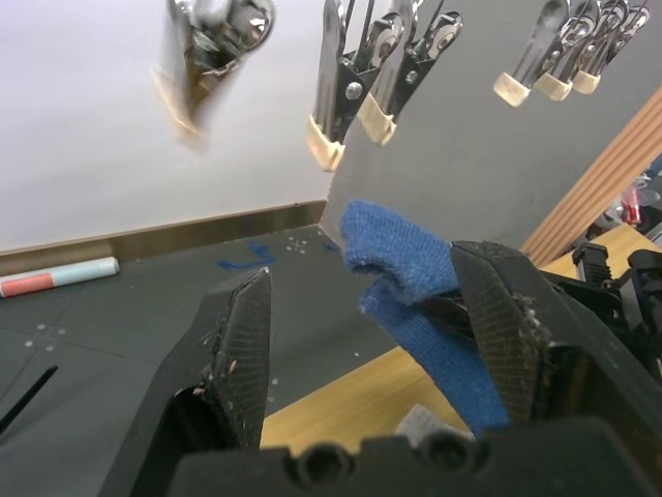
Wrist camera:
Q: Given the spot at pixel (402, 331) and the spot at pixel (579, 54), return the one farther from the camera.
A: the spot at pixel (579, 54)
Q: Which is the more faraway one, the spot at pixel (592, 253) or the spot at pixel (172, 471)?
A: the spot at pixel (592, 253)
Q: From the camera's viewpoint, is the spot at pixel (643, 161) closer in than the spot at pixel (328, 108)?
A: no
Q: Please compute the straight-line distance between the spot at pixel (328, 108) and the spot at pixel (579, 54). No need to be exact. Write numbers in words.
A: six inches
